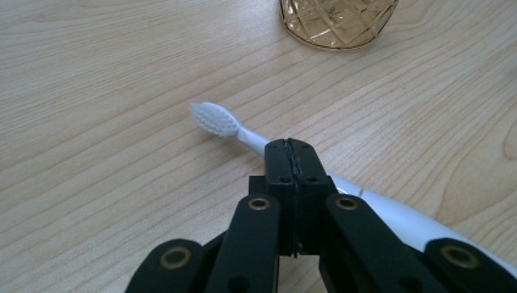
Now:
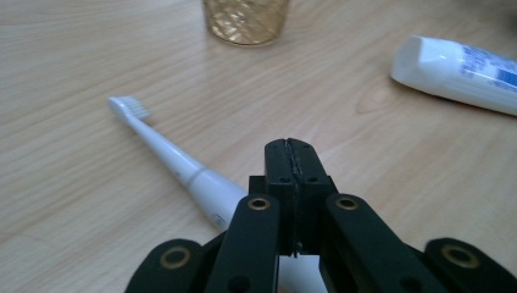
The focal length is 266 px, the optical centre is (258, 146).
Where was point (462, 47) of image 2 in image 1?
out of view
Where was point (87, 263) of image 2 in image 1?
out of view
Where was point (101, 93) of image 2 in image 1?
[150, 114]
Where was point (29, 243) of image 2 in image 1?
out of view
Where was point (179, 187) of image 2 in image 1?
hidden
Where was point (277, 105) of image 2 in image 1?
[383, 140]
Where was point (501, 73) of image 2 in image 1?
out of view
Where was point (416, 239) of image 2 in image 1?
out of view
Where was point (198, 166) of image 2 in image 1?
hidden
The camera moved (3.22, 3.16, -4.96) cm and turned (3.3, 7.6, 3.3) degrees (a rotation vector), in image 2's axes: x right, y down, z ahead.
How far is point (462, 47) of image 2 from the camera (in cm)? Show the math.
Same point in image 1: out of view, so can't triangulate
Depth by eye ≈ 19.2 cm
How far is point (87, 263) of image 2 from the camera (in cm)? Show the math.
Same point in image 1: out of view, so can't triangulate
Depth by eye ≈ 12.9 cm
